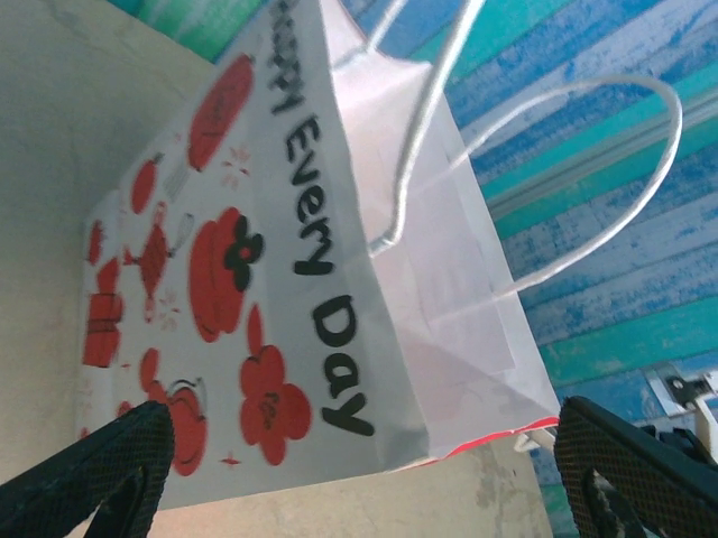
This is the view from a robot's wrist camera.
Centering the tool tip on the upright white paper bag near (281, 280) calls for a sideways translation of 0.03 m left.
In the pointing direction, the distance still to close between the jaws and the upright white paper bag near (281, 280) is 0.07 m.
